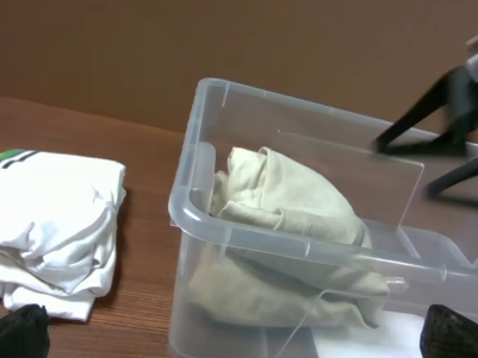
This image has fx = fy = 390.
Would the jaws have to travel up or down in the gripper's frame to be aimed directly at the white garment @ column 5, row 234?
down
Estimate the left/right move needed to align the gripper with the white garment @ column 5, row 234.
left: 6.6 inches
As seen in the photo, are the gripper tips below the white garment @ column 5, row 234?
yes
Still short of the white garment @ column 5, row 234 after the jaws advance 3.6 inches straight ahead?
yes
